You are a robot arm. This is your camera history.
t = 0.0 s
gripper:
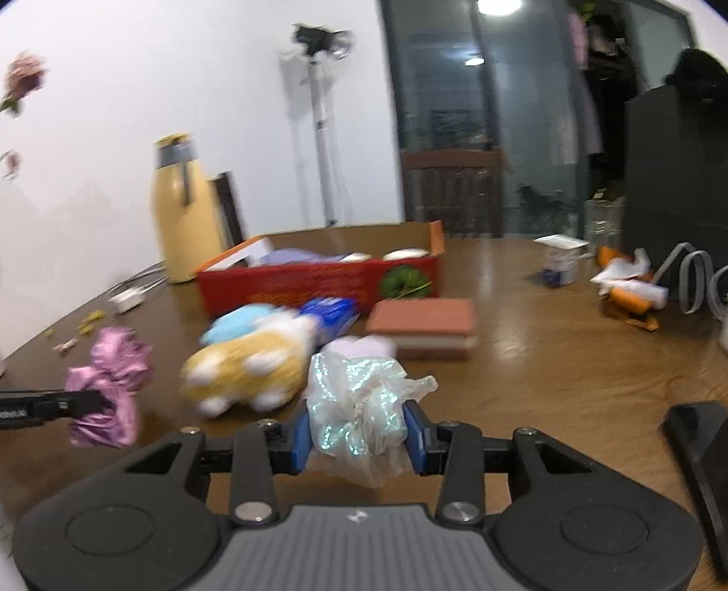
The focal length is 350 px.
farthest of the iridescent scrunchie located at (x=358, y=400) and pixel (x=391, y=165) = pixel (x=391, y=165)
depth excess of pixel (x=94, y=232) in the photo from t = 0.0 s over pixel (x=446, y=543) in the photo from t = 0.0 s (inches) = 25.5
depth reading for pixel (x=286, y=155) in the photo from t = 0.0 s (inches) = 74.7
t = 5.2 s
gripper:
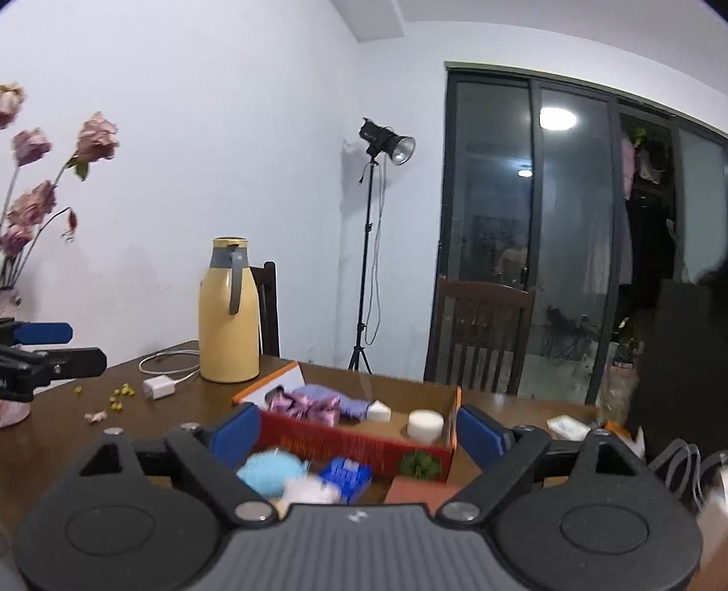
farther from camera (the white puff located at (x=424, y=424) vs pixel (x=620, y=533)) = white puff located at (x=424, y=424)
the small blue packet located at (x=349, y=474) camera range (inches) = 15.7
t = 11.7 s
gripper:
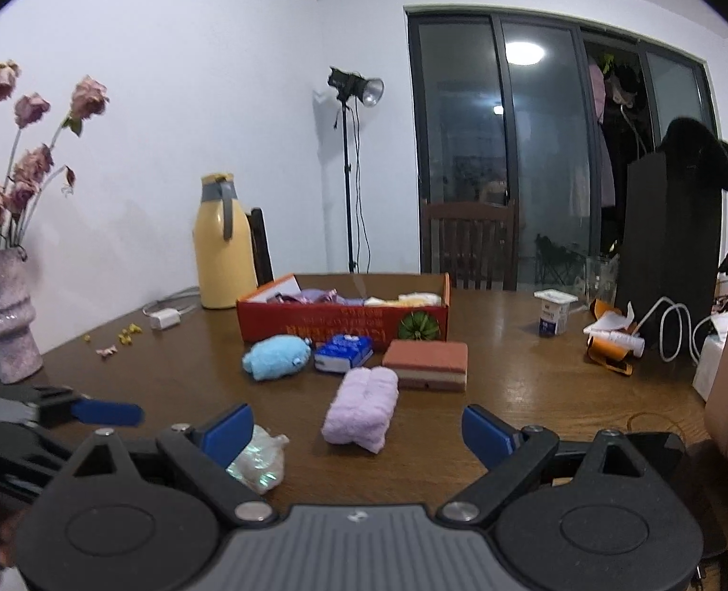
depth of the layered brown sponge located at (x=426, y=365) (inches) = 15.1
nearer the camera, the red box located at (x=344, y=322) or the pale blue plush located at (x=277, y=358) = pale blue plush
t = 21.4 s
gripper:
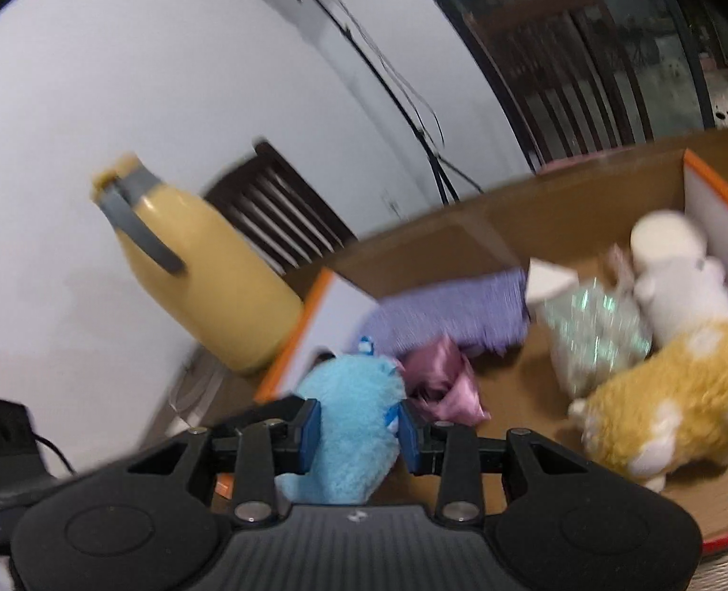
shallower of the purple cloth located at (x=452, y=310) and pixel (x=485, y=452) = pixel (x=485, y=452)
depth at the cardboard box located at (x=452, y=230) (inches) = 10.5
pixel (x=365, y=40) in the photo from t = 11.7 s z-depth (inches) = 73.6
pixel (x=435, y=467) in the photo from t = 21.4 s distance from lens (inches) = 3.6
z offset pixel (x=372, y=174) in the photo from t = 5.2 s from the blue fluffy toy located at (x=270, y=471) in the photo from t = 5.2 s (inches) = 61.4
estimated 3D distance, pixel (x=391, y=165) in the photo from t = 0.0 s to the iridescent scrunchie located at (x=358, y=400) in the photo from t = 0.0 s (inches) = 79.2
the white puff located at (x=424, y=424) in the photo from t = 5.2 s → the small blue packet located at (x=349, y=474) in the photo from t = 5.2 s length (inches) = 7.2
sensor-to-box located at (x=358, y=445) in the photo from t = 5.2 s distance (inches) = 16.8
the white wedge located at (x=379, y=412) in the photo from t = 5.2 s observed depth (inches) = 23.6
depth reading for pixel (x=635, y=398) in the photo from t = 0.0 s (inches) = 8.7
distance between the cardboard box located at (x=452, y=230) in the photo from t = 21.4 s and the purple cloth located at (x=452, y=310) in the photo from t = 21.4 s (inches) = 2.6
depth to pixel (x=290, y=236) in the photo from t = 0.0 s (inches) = 25.3
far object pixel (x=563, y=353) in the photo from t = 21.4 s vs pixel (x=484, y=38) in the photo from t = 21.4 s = pixel (x=484, y=38) in the photo from t = 21.4 s
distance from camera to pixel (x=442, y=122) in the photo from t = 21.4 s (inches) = 60.4
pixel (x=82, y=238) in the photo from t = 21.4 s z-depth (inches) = 20.3
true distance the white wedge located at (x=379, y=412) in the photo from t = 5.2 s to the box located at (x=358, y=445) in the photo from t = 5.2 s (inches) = 7.0
